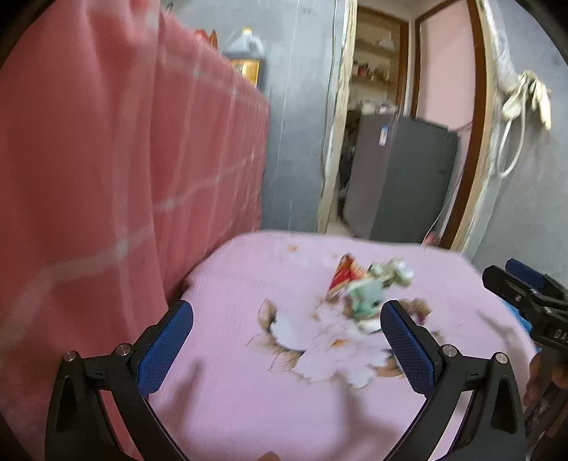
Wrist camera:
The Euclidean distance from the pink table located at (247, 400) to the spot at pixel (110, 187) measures 5.7 inches.
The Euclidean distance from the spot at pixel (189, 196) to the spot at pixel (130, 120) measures 5.0 inches.
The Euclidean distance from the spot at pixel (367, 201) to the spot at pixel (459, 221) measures 22.6 inches.
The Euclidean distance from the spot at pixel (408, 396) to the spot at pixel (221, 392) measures 5.4 inches.
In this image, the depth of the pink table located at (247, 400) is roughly 4.5 inches.
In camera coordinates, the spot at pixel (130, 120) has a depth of 2.7 inches.
